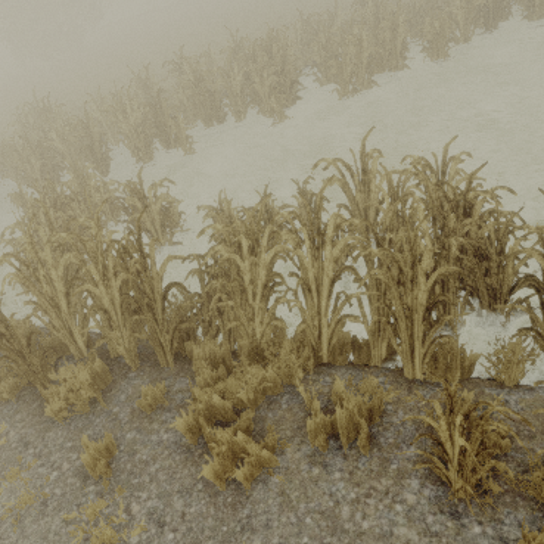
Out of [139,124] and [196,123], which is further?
[196,123]

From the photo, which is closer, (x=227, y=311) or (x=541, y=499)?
(x=541, y=499)

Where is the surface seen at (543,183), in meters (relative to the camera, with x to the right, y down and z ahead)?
(4.26, -1.41, 8.05)

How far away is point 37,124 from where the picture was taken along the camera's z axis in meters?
13.1

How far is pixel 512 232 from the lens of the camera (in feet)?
16.3

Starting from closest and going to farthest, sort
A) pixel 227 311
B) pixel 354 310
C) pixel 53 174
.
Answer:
pixel 227 311
pixel 354 310
pixel 53 174

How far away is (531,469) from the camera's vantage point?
11.5ft

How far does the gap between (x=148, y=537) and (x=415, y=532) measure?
2.04 m

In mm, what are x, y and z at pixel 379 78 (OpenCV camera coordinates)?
(2871, -5337, 13425)

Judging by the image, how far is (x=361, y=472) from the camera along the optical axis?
3826 mm

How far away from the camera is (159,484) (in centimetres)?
409

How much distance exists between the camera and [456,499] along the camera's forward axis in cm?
349

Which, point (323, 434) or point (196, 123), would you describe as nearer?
point (323, 434)

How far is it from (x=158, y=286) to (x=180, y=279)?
3.31 metres

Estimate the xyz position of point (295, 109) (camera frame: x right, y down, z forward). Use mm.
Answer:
(580, -4613, 13561)

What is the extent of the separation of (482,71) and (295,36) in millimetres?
5880

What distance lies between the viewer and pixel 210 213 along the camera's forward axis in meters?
7.18

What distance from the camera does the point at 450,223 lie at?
4796 mm

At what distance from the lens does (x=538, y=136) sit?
9363mm

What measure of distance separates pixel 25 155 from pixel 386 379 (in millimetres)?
10767

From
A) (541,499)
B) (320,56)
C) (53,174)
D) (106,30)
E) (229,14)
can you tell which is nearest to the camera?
(541,499)

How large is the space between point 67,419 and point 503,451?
4.16m
